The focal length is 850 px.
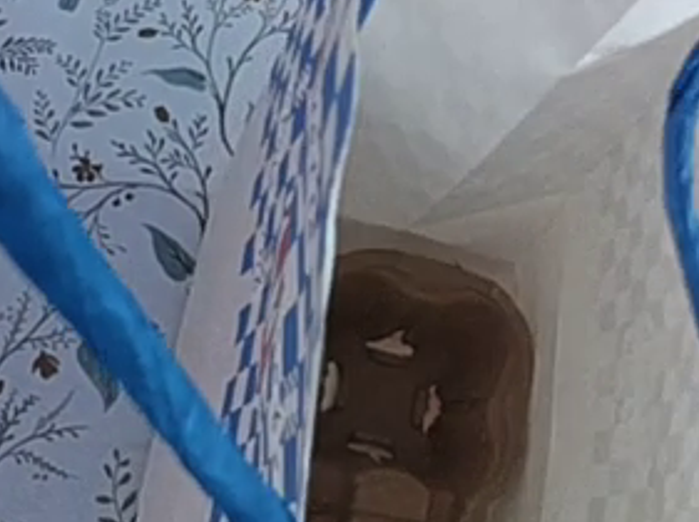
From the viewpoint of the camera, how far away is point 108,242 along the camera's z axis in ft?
1.245

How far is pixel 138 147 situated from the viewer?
0.398m

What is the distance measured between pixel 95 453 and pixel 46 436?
2.3 centimetres

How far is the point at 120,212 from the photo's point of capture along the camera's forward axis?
38.5cm

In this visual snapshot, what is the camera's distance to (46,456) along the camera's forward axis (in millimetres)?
340

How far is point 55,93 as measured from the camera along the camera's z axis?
40.0 cm

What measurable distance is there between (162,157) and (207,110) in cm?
3.4

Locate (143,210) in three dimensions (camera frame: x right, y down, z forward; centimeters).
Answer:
(-9.6, -2.3, 38.8)

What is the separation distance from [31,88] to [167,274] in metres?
0.122

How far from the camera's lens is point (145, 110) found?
40.6 centimetres

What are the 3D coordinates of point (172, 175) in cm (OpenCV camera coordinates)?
(-8.4, -4.1, 39.6)

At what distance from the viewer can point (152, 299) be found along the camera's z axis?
0.375 m

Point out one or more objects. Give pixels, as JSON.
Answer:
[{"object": "brown cup carrier", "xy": [421, 458]}]

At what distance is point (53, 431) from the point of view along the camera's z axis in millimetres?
345
